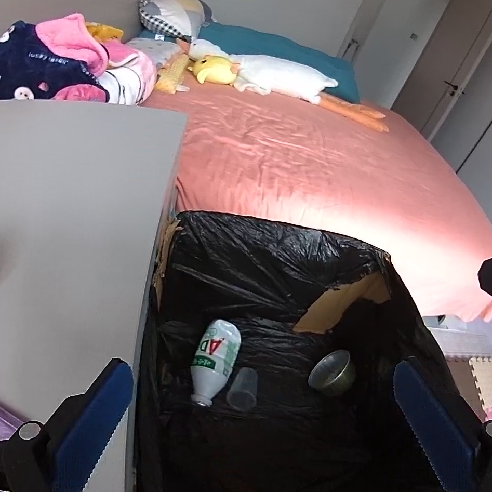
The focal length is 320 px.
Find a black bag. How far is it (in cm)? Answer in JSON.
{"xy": [280, 260], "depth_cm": 44.1}
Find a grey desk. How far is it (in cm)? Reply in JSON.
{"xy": [29, 209], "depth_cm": 20.2}
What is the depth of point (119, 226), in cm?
22.3
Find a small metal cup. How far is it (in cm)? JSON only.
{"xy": [332, 372], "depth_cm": 51.3}
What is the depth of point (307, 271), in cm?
47.1
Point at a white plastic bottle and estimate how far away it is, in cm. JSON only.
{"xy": [214, 360], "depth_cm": 45.7}
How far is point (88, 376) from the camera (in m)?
0.152
